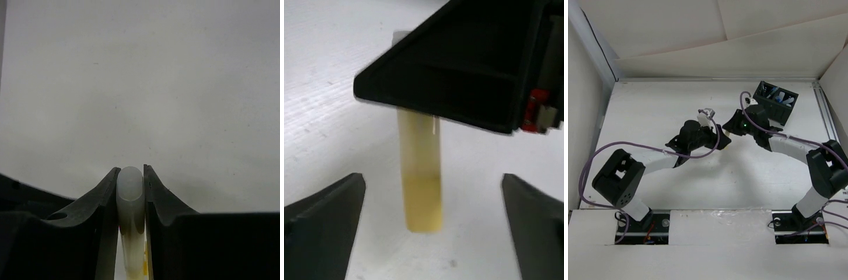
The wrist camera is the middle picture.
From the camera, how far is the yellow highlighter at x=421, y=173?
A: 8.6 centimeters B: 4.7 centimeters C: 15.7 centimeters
C
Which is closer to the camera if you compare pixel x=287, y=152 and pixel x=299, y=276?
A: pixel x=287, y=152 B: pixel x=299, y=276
B
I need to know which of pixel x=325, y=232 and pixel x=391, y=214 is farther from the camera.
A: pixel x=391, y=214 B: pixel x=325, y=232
A
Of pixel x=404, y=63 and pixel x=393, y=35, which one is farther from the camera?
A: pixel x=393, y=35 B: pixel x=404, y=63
A
